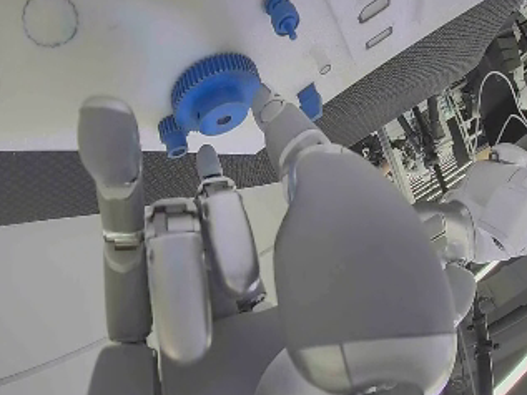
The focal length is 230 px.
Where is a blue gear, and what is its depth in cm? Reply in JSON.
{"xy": [215, 95], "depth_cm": 13.0}
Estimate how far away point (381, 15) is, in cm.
13.3
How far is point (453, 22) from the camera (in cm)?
18.6
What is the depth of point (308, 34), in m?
0.137
